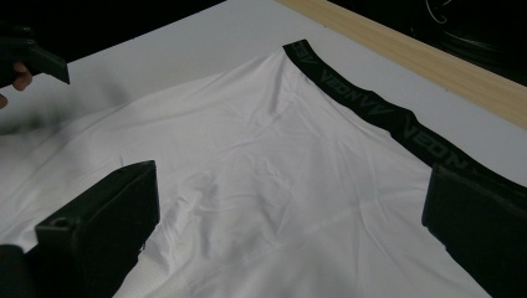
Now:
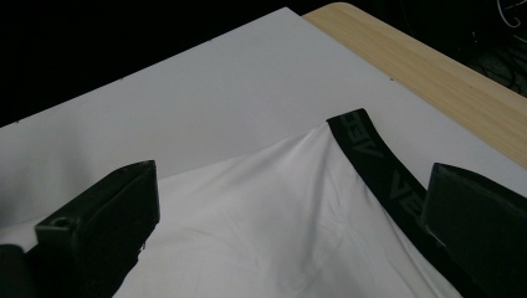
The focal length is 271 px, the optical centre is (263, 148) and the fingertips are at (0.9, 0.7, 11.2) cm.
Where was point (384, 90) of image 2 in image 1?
[320, 31]
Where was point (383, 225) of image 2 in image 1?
[318, 94]
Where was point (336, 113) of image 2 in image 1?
[288, 42]
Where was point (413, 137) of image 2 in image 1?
[336, 53]
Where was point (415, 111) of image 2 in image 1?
[339, 41]
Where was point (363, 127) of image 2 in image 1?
[305, 49]
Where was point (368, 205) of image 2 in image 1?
[308, 85]
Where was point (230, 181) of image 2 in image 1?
[219, 85]
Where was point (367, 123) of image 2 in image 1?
[308, 47]
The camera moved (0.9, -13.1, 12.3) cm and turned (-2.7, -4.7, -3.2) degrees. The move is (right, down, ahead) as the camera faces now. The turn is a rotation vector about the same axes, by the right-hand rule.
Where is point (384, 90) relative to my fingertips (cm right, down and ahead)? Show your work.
In image 1: (320, 31)
Lens distortion: small
Without the rotation = (320, 31) rotated by (2.7, 4.7, 3.2) degrees = (352, 17)
Disparity in y = 17 - 90 = -73 px
Pixels from centre = 17 - 148 = -131 px
Depth = (focal length * move down - pixels from centre * move ahead) / disparity = (271 * (-13.1) - (-131) * 12.3) / (-73) = (-3550.1 - (-1611.3)) / (-73) = -1938.8 / (-73) = 26.6 cm
Right of the camera ≈ 12.0 cm
Down from the camera ≈ -5.8 cm
Offset = (right, down, depth) - fingertips = (12.0, -5.8, 26.6) - (0.9, 0.7, 11.2) = (11.1, -6.5, 15.4) cm
Between the fingers? no
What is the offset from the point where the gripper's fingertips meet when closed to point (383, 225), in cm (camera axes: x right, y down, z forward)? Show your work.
In image 1: (318, 94)
Lens distortion: small
Without the rotation = (318, 94) rotated by (2.7, 4.7, 3.2) degrees = (346, 83)
Disparity in y = 83 - 225 = -142 px
Pixels from centre = 83 - 148 = -65 px
Depth = (focal length * move down - pixels from centre * move ahead) / disparity = (271 * (-13.1) - (-65) * 12.3) / (-142) = (-3550.1 - (-799.5)) / (-142) = -2750.6 / (-142) = 19.4 cm
Right of the camera = (x - centre x) * depth / focal length = (383 - 263) * 19.4 / 271 = 8.6 cm
Down from the camera = (y - centre y) * depth / focal length = (225 - 148) * 19.4 / 271 = 5.5 cm
Offset = (right, down, depth) - fingertips = (8.6, 5.5, 19.4) - (0.9, 0.7, 11.2) = (7.7, 4.8, 8.2) cm
Between the fingers? no
